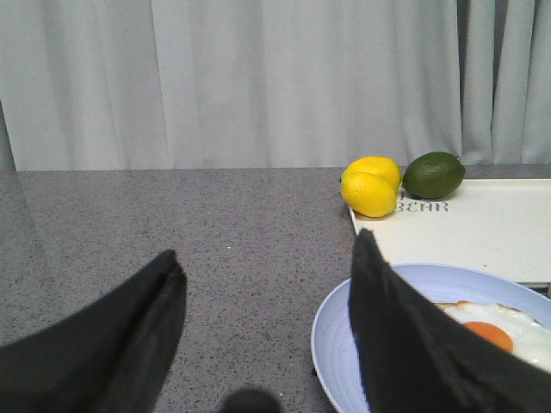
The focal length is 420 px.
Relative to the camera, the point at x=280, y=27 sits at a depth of 27.3 in.
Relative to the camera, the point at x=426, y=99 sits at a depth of 28.8 in.
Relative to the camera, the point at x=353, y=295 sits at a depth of 4.5 in.
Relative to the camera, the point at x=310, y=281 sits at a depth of 18.1 in.
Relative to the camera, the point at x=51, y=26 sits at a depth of 27.2 in.
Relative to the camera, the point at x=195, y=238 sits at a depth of 21.8 in.
